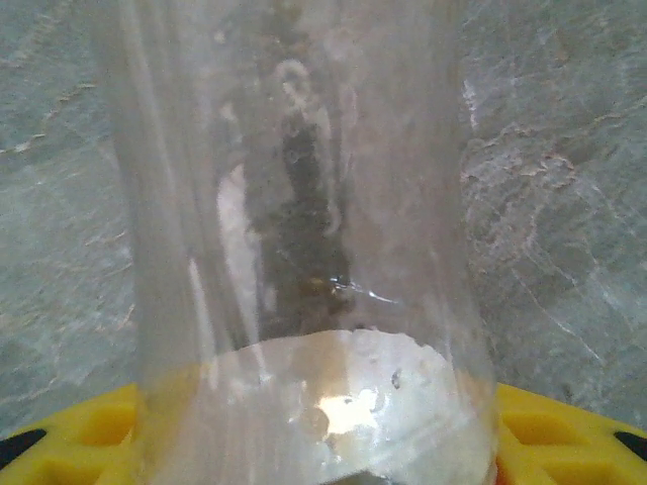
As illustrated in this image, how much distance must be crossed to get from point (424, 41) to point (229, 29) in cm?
4.9

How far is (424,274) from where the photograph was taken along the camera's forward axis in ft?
0.365

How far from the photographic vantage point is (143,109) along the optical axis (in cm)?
9.9

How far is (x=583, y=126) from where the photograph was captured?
0.348 feet

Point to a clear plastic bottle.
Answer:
(304, 202)

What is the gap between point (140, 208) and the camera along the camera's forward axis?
10.3 cm

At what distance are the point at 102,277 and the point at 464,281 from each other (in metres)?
0.099

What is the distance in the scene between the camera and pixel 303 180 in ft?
0.342

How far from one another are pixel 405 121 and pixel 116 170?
7.6 cm

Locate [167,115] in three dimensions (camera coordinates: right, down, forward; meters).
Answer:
(-0.040, -0.031, 0.099)

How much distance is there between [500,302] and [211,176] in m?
0.088

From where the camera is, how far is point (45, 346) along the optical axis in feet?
0.354

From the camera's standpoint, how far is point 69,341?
0.354ft

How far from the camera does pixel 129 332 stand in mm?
109

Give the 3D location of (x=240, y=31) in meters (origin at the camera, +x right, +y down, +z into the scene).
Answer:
(-0.022, -0.051, 0.097)
